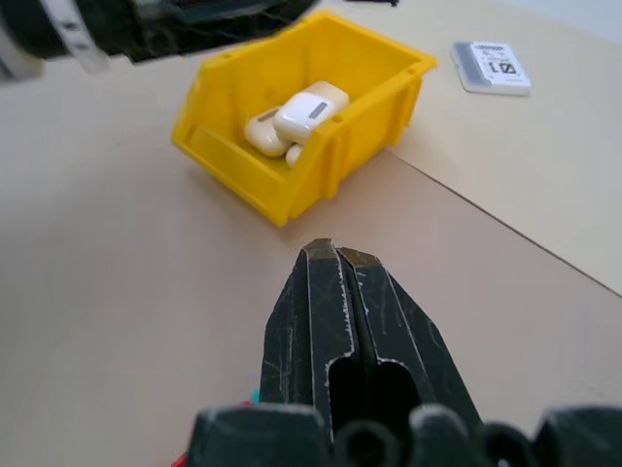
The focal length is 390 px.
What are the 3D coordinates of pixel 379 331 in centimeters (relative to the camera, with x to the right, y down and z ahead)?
(1.2, 1.6, 6.3)

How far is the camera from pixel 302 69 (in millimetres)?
336

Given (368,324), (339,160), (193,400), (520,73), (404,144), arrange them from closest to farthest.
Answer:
1. (368,324)
2. (193,400)
3. (339,160)
4. (404,144)
5. (520,73)

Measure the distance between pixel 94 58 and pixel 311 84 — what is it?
8.49 inches

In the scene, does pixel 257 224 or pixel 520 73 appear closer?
pixel 257 224

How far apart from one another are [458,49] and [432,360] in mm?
480

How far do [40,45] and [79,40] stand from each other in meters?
0.017

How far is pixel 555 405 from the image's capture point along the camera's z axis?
20.6 centimetres

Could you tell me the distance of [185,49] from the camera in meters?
0.169

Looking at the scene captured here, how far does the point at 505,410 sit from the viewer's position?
0.203 metres

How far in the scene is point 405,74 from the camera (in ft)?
0.888

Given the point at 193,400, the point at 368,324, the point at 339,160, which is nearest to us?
the point at 368,324

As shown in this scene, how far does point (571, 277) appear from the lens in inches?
10.17

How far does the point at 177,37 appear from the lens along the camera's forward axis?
163 millimetres

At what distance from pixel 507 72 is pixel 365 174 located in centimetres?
23.9

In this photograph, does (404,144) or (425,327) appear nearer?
(425,327)

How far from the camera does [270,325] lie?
68 millimetres

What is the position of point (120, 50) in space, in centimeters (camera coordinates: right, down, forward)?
(-8.3, -8.1, 17.0)

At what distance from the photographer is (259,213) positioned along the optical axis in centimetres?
27.6

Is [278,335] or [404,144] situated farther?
[404,144]

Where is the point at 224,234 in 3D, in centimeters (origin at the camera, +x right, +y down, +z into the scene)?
(-5.6, 0.2, 26.3)

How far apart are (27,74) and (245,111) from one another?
157 mm
